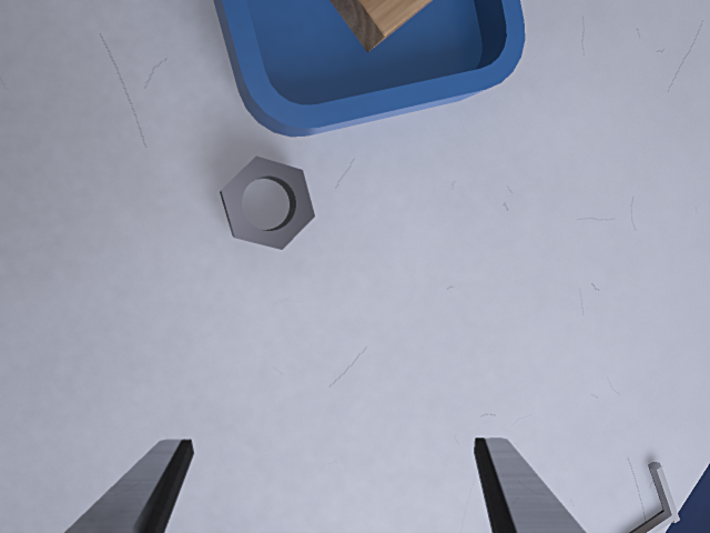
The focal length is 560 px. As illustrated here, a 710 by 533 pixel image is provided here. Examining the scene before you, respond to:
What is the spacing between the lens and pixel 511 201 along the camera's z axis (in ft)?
0.68

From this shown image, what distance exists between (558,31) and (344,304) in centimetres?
12.9

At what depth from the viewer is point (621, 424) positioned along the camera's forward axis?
231mm

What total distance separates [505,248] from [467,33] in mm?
77

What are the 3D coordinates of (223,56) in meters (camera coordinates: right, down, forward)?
(-0.042, -0.066, 0.176)

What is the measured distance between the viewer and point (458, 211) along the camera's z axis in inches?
7.99

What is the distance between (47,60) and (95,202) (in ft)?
0.14

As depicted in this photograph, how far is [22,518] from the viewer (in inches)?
6.79

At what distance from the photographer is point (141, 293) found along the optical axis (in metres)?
0.18

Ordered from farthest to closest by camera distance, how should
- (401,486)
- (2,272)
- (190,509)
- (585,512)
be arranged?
1. (585,512)
2. (401,486)
3. (190,509)
4. (2,272)

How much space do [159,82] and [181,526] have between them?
14.4 cm

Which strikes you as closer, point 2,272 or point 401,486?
point 2,272

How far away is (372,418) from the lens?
20.1cm

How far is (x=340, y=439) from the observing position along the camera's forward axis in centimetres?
19.8

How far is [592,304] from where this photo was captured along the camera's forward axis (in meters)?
0.22

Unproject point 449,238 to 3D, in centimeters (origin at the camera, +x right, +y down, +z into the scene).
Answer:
(3.4, -1.0, 20.3)

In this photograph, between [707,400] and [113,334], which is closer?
[113,334]
